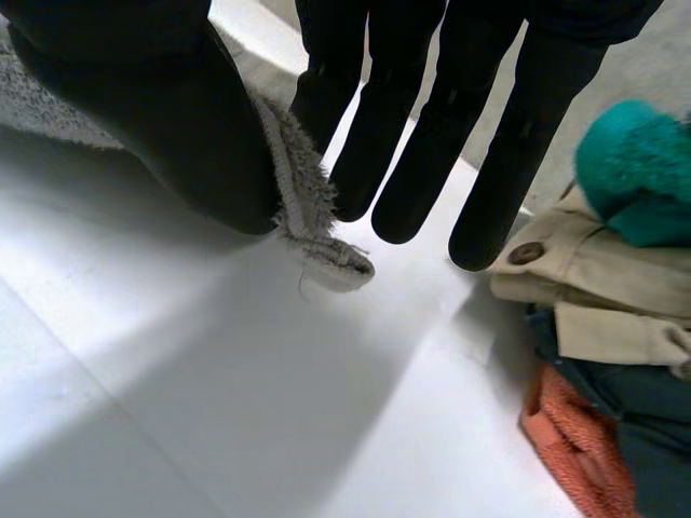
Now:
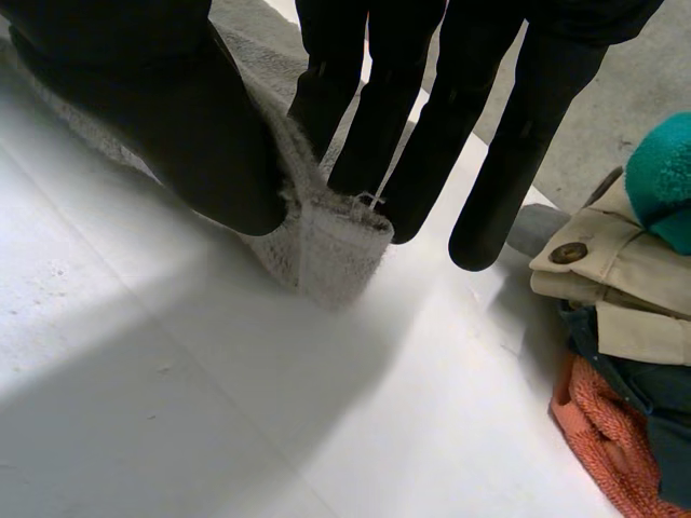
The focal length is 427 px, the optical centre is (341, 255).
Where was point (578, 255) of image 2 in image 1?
[535, 254]
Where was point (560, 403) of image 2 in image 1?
[530, 414]
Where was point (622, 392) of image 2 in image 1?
[589, 397]
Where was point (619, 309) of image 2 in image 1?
[579, 308]
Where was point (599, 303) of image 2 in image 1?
[559, 304]
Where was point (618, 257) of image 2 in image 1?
[575, 254]
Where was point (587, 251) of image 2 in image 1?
[544, 250]
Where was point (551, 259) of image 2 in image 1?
[509, 261]
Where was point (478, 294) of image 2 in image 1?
[444, 302]
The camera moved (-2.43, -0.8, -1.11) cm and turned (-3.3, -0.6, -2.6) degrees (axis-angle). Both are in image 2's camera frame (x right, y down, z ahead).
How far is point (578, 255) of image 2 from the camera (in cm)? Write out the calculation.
Match in image 1: (535, 254)
Lens distortion: small
Corrected for the turn = (535, 254) rotated by (3.3, 0.6, 2.6) degrees = (541, 238)
Disparity in x = 541 - 578 = -37 px
Pixels from centre = 541 - 341 = 200 px
Depth = (focal length * move right - pixels from centre * move ahead) / disparity = (427 * (-2.43) - 200 * (-1.11)) / (-37) = (-1037.61 - (-222)) / (-37) = -815.61 / (-37) = 22.0 cm
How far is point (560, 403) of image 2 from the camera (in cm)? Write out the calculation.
Match in image 1: (530, 414)
Lens distortion: small
Corrected for the turn = (530, 414) rotated by (3.3, 0.6, 2.6) degrees = (525, 396)
Disparity in x = 525 - 560 = -35 px
Pixels from centre = 525 - 341 = 184 px
Depth = (focal length * move right - pixels from centre * move ahead) / disparity = (427 * (-2.43) - 184 * (-1.11)) / (-35) = (-1037.61 - (-204.24)) / (-35) = -833.37 / (-35) = 23.8 cm
